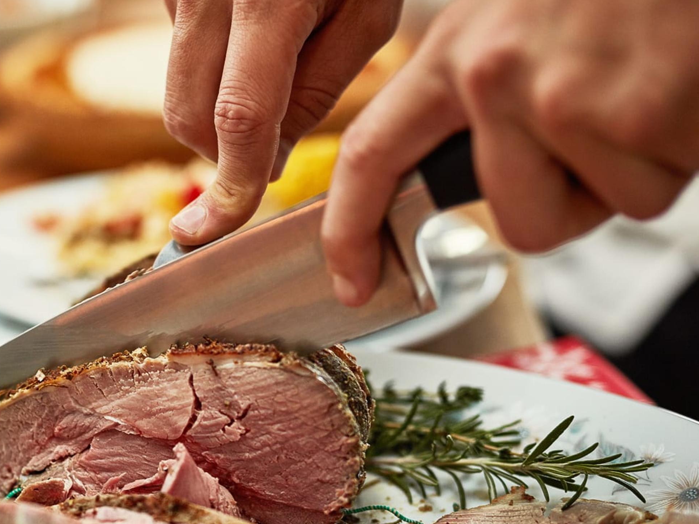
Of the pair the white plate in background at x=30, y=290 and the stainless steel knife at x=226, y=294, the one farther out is the white plate in background.
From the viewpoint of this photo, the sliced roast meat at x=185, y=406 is 0.572 m away.
